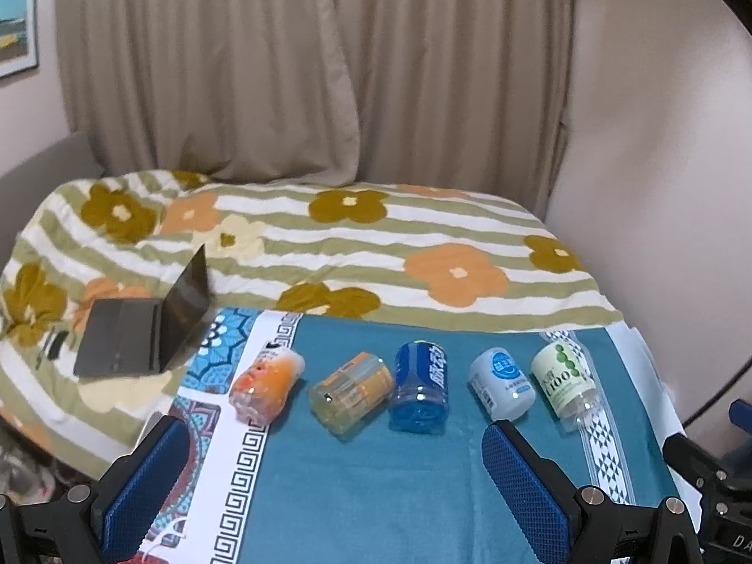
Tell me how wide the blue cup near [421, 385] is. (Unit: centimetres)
approximately 5.6 centimetres

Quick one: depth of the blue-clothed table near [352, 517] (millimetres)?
approximately 304 millimetres

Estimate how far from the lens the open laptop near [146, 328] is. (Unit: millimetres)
approximately 766 millimetres

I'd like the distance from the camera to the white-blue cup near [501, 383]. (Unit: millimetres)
approximately 352 millimetres

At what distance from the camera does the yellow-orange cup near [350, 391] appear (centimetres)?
approximately 35.1 centimetres

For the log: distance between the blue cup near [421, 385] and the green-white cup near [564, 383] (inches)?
approximately 7.5 inches

